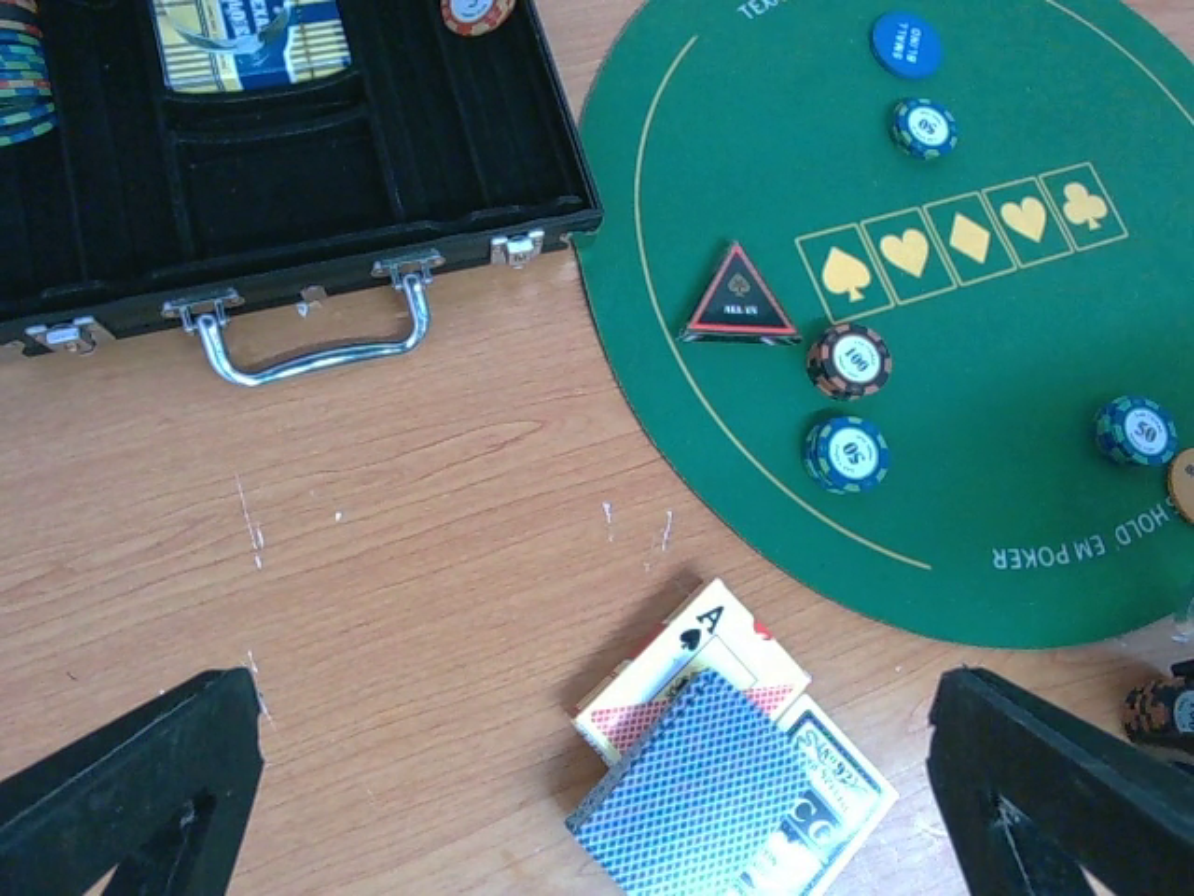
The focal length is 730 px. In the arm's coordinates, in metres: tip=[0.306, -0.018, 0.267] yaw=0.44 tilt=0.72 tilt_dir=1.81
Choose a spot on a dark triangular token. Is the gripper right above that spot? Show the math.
Dark triangular token: pixel (739, 308)
Where the gripper would land: (502, 668)
Offset right in the picture ≈ 0.121 m
Offset up in the picture ≈ 0.184 m
Picture right, in the arm's axes = (cos(yaw), sin(yaw)) = (cos(0.44), sin(0.44)) = (0.905, 0.426)
Picture up, in the arm's axes = (-sin(yaw), cos(yaw)) = (-0.426, 0.905)
Move = offset right × picture right + offset up × picture up = 0.121 × (0.905, 0.426) + 0.184 × (-0.426, 0.905) = (0.031, 0.218) m
Goal = tip + move = (0.306, -0.018) + (0.031, 0.218) = (0.337, 0.200) m
Length of the move = √(0.031² + 0.218²) = 0.220 m
Lined up (within 0.02 m)? 0.220 ≥ 0.02, so no
